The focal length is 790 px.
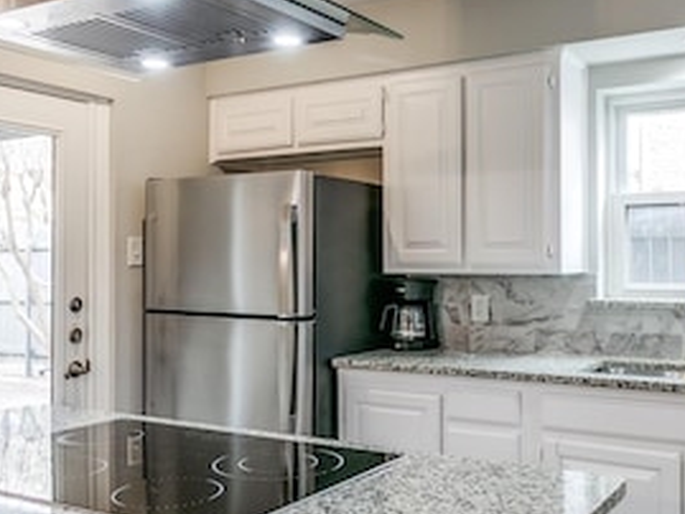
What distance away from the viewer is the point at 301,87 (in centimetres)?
362

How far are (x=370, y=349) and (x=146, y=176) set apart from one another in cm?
126

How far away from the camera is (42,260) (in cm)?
323

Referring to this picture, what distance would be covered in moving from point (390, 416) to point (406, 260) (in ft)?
2.27

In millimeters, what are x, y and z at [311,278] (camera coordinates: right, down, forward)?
(-113, 85, 3072)

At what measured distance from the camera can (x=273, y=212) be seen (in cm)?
310

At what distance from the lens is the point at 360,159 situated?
12.2ft

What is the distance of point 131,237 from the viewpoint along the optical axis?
3.51 metres

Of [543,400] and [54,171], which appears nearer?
[543,400]

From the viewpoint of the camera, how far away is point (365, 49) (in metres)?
3.43

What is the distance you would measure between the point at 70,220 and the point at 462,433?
1804mm

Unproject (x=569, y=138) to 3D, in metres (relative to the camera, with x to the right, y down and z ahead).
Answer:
(0.89, -0.46, 3.06)

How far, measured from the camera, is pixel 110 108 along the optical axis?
344 centimetres

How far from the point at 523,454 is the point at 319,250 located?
1087 millimetres

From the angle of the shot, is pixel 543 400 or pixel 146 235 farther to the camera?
pixel 146 235

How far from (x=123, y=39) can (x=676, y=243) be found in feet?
7.82

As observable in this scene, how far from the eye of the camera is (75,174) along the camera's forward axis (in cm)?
334

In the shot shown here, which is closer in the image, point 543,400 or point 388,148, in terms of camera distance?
point 543,400

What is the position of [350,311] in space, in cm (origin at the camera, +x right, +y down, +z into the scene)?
(4, 23, 327)

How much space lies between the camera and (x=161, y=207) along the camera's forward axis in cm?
343

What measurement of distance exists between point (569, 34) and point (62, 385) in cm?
243
